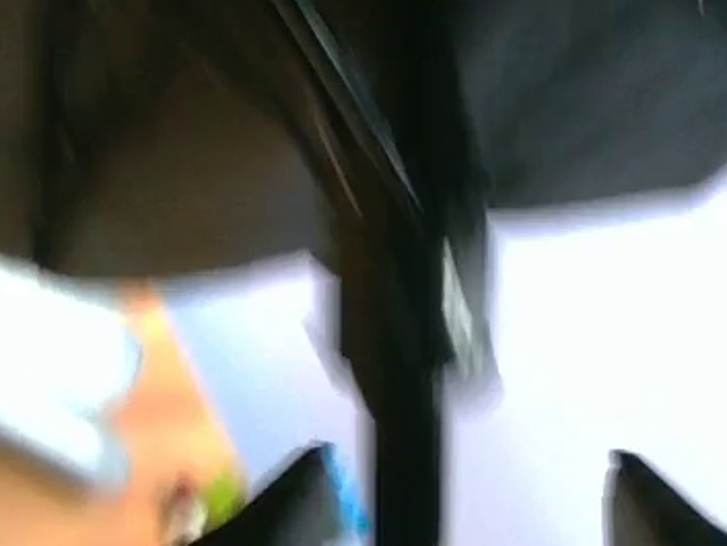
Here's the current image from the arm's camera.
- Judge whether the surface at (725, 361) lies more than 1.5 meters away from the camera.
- no
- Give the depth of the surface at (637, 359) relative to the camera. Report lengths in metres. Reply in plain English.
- The depth of the surface at (637, 359) is 0.737 meters.
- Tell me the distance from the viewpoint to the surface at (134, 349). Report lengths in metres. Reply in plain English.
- The depth of the surface at (134, 349) is 0.754 meters.
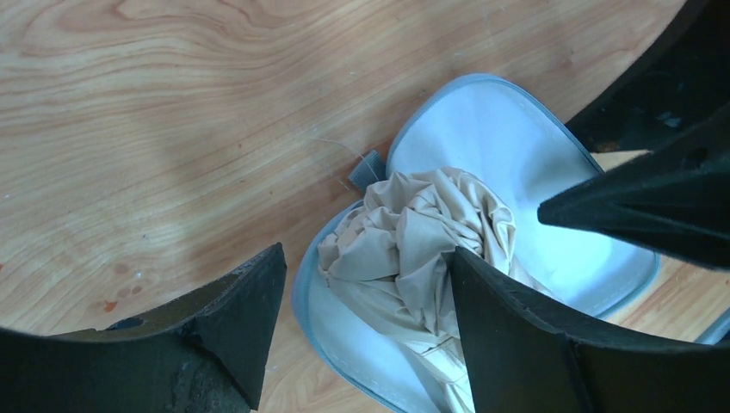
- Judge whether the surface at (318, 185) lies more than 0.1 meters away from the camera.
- yes
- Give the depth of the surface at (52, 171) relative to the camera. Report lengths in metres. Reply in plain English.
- The depth of the surface at (52, 171) is 0.152 meters.
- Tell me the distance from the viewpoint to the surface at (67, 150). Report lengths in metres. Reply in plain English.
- The depth of the surface at (67, 150) is 0.152 meters.
